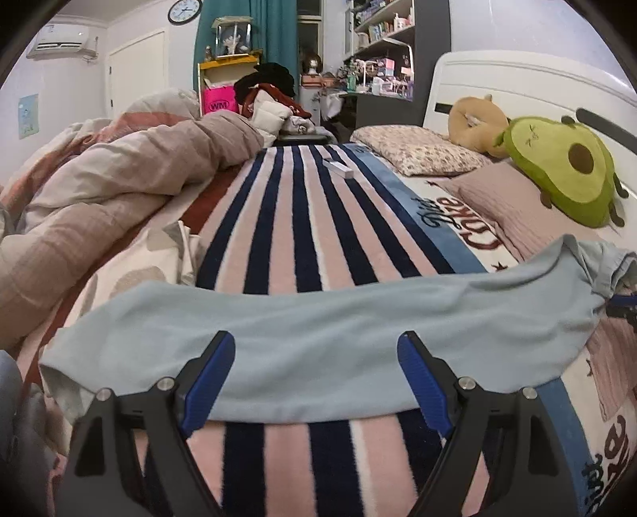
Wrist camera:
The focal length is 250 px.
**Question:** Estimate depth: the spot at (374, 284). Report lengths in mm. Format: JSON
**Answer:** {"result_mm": 288}

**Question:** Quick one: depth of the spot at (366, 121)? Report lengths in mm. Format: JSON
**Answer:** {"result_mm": 1117}

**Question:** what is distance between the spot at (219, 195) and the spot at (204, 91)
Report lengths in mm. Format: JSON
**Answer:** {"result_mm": 2218}

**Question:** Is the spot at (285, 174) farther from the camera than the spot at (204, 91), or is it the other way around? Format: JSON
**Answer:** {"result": "spot at (204, 91)"}

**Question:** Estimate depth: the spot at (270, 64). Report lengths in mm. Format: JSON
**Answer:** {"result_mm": 1367}

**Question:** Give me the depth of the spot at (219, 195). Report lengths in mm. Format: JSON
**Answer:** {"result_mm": 553}

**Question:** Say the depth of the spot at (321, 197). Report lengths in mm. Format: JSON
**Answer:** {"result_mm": 531}

